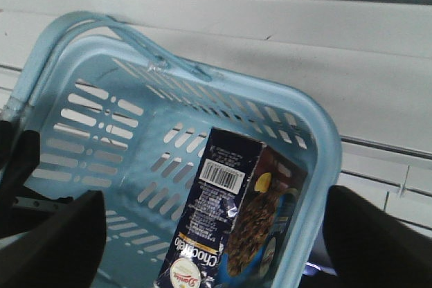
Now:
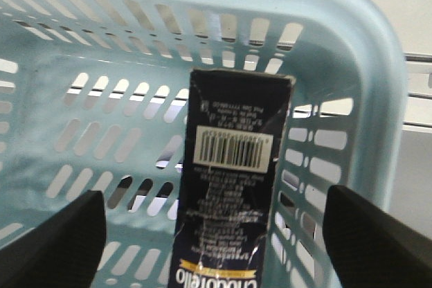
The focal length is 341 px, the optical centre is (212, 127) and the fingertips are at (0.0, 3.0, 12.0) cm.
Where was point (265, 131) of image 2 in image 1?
[240, 170]
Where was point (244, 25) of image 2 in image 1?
[261, 109]
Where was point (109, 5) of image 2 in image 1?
[190, 86]
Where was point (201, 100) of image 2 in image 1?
[211, 145]
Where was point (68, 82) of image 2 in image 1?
[169, 127]
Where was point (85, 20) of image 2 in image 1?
[182, 92]
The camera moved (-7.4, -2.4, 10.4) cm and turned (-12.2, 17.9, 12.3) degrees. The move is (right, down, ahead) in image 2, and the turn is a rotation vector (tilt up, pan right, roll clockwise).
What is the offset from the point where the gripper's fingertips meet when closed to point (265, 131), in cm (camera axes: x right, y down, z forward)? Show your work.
In image 1: (240, 170)
Lens distortion: small
Without the rotation = (240, 170) rotated by (12.2, -17.9, -12.3) degrees = (133, 102)
Disparity in x = 133 - 265 = -132 px
Pixels from centre = 133 - 212 = -79 px
Depth = (focal length * move right - pixels from centre * move ahead) / disparity = (341 * (-7.4) - (-79) * 10.4) / (-132) = (-2523.4 - (-821.6)) / (-132) = -1701.8 / (-132) = 12.9 cm
Right of the camera = (x - centre x) * depth / focal length = (265 - 212) * 12.9 / 341 = 2.0 cm
Down from the camera = (y - centre y) * depth / focal length = (131 - 127) * 12.9 / 341 = 0.2 cm
From the fingertips = (right, down, depth) - fingertips = (2.0, 0.2, 12.9) - (0.0, 3.0, 12.0) = (2.0, -2.8, 0.9) cm
Is that point where the fingertips would close? no
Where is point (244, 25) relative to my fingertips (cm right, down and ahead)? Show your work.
In image 1: (261, 109)
Lens distortion: small
Without the rotation = (261, 109) rotated by (12.2, -17.9, -12.3) degrees = (140, 35)
Disparity in x = 140 - 244 = -104 px
Pixels from centre = 140 - 212 = -72 px
Depth = (focal length * move right - pixels from centre * move ahead) / disparity = (341 * (-7.4) - (-72) * 10.4) / (-104) = (-2523.4 - (-748.8)) / (-104) = -1774.6 / (-104) = 17.1 cm
Right of the camera = (x - centre x) * depth / focal length = (244 - 212) * 17.1 / 341 = 1.6 cm
Down from the camera = (y - centre y) * depth / focal length = (25 - 127) * 17.1 / 341 = -5.1 cm
From the fingertips = (right, down, depth) - fingertips = (1.6, -5.1, 17.1) - (0.0, 3.0, 12.0) = (1.6, -8.1, 5.1) cm
Is that point where the fingertips would close? no
